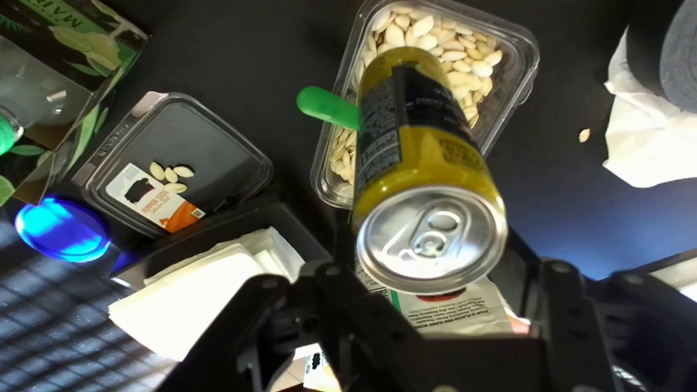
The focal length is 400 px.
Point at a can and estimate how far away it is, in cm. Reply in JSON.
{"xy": [430, 147], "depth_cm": 14.0}
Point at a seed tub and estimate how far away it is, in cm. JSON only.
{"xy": [511, 90], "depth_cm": 30.7}
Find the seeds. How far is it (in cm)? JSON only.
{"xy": [474, 65], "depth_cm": 31.3}
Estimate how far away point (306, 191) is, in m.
0.440
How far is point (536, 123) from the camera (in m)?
0.400
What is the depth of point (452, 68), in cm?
31.9
